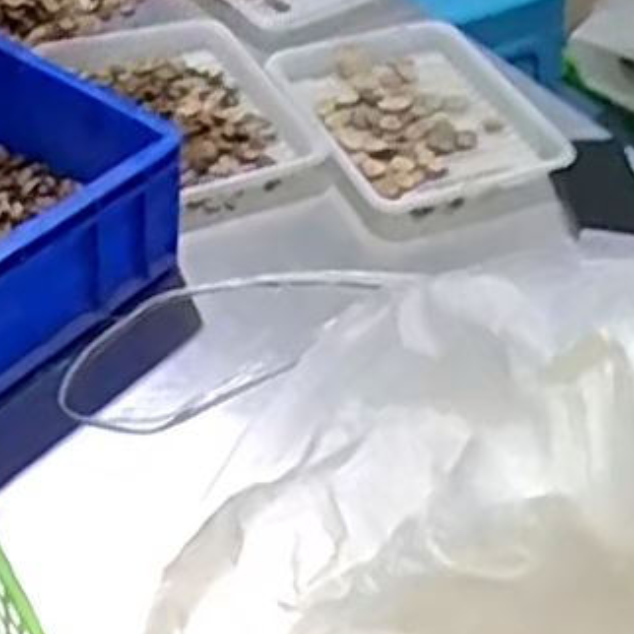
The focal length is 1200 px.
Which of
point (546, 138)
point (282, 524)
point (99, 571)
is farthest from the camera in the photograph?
point (546, 138)

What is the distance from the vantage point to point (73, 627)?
2.637ft

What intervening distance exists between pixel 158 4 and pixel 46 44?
15.8cm

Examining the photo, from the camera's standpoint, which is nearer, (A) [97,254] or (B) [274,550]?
(B) [274,550]

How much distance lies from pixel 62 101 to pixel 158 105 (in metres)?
0.12

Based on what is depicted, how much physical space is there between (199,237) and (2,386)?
0.23 m

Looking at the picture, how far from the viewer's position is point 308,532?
0.54m

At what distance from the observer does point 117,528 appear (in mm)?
822

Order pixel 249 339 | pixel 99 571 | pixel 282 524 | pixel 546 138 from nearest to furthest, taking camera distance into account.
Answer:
pixel 282 524, pixel 99 571, pixel 249 339, pixel 546 138

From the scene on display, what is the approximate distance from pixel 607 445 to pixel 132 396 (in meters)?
0.53

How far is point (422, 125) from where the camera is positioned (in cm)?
109.0

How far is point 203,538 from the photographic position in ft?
1.92

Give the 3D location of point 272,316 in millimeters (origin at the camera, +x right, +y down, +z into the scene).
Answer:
(-33, -1, 904)

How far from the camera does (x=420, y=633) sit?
41.3cm

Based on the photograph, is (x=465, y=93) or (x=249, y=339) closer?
(x=249, y=339)

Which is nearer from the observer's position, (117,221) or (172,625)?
(172,625)

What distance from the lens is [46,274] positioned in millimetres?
824

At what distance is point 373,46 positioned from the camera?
1172 mm

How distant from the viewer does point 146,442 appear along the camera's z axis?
84.6cm

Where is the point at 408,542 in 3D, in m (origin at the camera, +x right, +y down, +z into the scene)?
(0.032, 0.079, 0.417)

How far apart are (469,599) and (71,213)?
49.1cm

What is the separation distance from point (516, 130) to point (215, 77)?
28.3cm

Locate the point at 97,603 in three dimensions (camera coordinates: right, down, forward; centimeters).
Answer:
(-14.9, 19.5, 81.2)
